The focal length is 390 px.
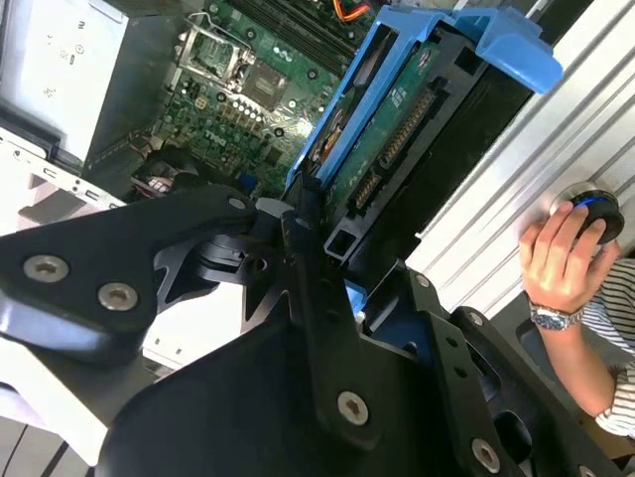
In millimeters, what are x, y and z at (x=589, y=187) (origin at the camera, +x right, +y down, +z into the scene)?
(330, -58, 469)

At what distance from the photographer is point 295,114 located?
17.51 inches

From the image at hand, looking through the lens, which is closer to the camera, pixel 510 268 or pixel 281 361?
pixel 281 361

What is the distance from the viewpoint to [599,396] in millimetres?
620

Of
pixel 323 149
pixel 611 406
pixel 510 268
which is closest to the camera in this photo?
pixel 323 149

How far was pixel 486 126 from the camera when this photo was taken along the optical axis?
0.363ft

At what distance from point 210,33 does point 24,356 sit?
0.397m

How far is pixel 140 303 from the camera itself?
0.071 metres

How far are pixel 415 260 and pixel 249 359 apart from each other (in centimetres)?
50.4

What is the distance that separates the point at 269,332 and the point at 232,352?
1.0 centimetres

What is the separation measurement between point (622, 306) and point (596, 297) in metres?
0.059

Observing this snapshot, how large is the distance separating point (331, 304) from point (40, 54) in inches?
13.13

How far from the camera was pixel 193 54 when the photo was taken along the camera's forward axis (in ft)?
1.374

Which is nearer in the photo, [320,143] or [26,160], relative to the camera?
[320,143]

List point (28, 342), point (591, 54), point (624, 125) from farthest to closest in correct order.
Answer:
point (624, 125) > point (591, 54) > point (28, 342)

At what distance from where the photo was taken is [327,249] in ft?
0.433

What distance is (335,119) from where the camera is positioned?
0.190 metres

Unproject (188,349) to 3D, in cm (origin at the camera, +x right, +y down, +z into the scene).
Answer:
(-22.4, 19.9, 68.5)

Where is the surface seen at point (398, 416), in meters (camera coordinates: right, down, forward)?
(0.016, 0.035, 0.076)

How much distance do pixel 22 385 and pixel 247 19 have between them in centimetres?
41.4

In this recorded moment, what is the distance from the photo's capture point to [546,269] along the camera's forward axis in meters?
0.477

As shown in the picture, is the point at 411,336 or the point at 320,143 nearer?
the point at 411,336

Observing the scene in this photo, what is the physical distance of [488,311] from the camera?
0.591 meters
